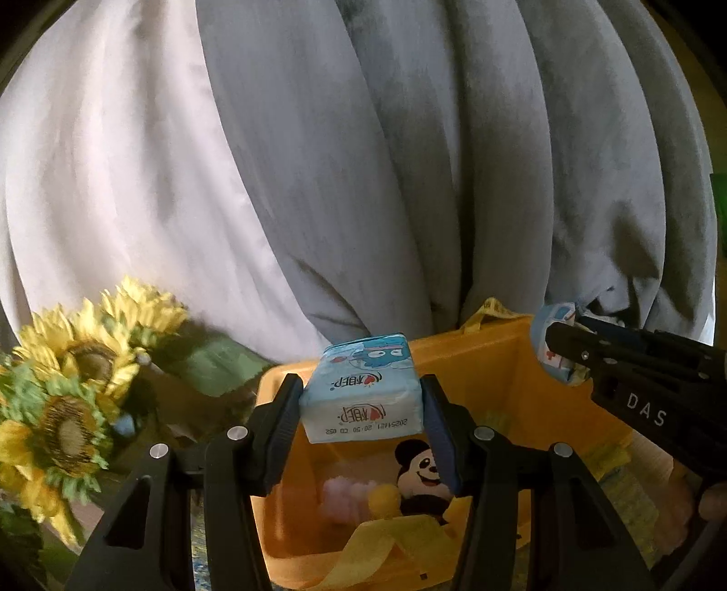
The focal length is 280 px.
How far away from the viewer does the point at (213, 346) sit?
248 mm
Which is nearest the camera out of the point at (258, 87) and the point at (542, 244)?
the point at (258, 87)
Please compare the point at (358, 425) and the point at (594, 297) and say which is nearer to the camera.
the point at (358, 425)
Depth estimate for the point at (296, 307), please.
354 mm
